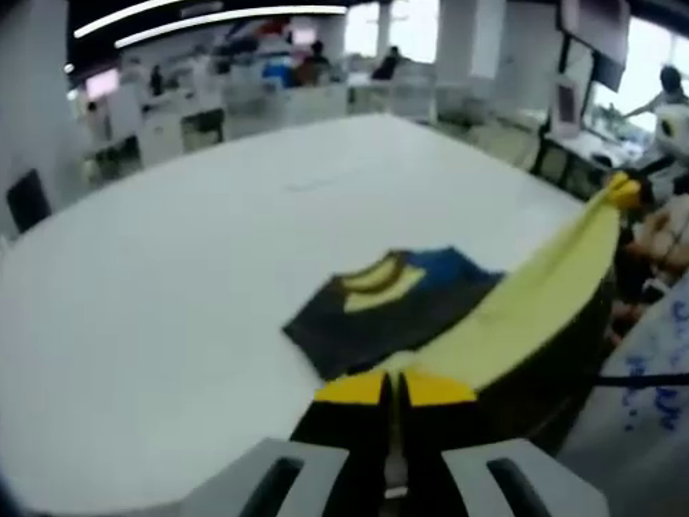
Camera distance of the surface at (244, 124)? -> 1890 millimeters or so.
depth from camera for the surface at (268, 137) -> I'd estimate 1125 millimeters.
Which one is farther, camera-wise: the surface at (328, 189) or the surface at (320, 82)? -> The surface at (320, 82) is further.
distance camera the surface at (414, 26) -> Estimated at 4048 millimeters.
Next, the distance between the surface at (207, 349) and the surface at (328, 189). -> That's roughly 500 millimeters.
